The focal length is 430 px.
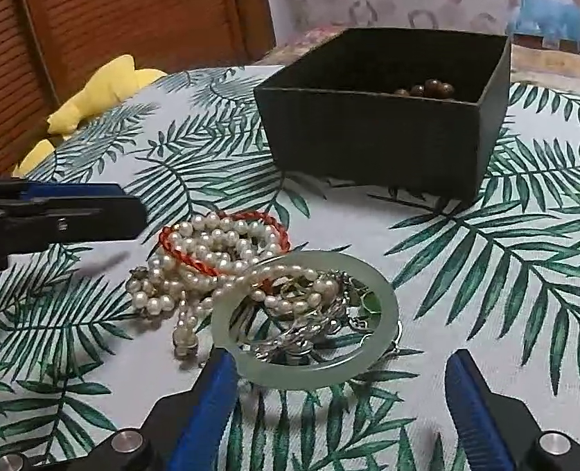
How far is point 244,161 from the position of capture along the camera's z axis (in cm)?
29.0

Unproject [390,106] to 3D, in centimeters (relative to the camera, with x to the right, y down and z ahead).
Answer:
(4.7, -6.3, 19.5)

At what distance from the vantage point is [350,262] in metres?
0.178

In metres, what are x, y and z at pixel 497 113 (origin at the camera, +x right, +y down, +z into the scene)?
(0.122, -0.074, 0.226)

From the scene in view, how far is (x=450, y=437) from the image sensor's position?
12.4 cm

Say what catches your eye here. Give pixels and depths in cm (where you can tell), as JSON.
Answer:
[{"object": "pale green jade bangle", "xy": [305, 319]}, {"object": "brown bead bracelet", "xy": [423, 87]}, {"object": "red cord bracelet", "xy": [233, 226]}, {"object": "dark open box", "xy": [392, 111], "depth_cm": 19.6}]

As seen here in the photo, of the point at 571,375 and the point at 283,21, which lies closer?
the point at 571,375

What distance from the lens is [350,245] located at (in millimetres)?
205

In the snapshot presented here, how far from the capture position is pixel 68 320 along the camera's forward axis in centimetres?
21.2

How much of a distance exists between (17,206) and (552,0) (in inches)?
84.00

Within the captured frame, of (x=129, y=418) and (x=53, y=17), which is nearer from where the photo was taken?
(x=129, y=418)

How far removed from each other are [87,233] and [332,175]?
14.2cm

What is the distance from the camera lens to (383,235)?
205 millimetres

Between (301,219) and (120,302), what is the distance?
107mm

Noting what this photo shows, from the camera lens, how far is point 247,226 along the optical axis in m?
0.220

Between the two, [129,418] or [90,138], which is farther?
[90,138]

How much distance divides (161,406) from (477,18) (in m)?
2.178

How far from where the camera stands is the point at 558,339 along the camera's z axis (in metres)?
0.138
